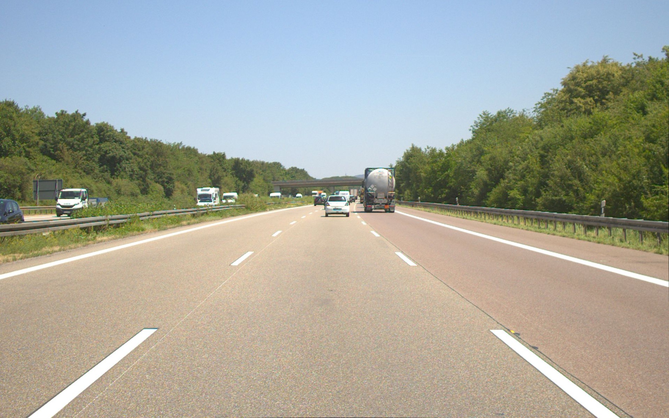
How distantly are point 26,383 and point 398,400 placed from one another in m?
3.01

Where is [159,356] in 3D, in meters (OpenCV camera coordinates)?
(-1.59, 1.39, 10.98)

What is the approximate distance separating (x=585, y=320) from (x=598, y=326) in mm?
544

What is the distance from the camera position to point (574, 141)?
7905 centimetres

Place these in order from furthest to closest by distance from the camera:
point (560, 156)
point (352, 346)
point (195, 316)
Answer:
point (560, 156) → point (195, 316) → point (352, 346)

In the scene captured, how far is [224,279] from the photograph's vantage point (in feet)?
67.0

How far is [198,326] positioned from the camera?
13.5m

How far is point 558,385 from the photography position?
30.7 feet

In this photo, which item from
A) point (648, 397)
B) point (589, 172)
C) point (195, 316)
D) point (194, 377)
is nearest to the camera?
point (648, 397)

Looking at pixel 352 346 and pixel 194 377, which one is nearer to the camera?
pixel 194 377

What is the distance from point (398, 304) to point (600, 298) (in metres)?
3.18

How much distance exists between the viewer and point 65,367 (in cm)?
1029

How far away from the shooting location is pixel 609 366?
10.5 m

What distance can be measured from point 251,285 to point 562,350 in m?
8.54

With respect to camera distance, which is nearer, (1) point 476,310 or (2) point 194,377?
(2) point 194,377

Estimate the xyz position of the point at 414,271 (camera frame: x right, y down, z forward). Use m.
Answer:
(1.59, 1.28, 23.03)

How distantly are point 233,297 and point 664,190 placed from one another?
35.8m

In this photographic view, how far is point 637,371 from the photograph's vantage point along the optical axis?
33.6 ft

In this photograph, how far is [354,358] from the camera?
1095 centimetres

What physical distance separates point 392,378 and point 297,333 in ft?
10.4

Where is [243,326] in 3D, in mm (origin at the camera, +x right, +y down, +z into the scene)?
(-1011, 1371, 13529)

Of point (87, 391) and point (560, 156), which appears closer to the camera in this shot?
point (87, 391)

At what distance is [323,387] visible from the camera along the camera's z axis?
9.40 m
